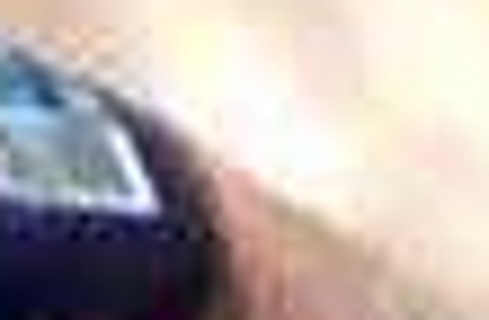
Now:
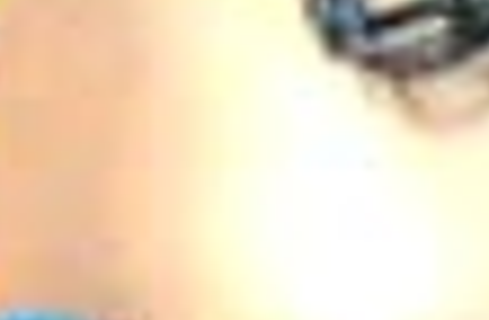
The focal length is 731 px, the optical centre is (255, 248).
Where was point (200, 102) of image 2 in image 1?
out of view
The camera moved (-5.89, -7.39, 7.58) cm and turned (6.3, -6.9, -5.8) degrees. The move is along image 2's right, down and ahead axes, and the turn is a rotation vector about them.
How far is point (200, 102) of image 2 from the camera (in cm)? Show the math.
Match in image 1: out of view, so can't triangulate
Estimated depth ≈ 26.3 cm
